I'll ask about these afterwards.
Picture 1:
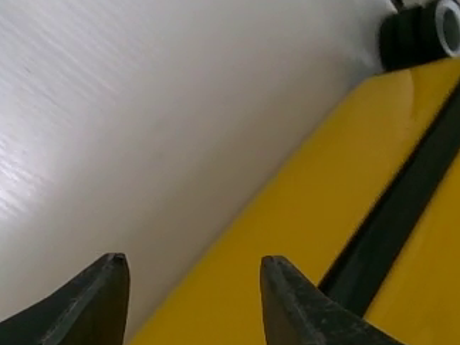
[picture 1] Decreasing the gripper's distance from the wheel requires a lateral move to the right.
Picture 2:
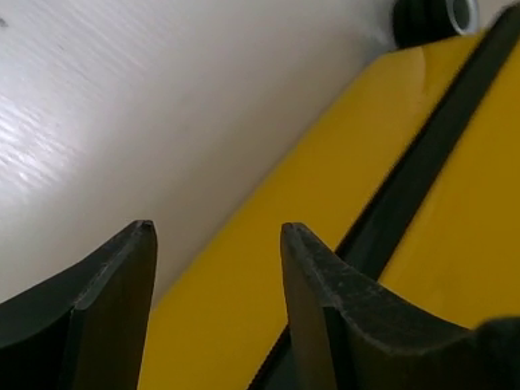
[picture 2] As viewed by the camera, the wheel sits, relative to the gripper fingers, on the right.
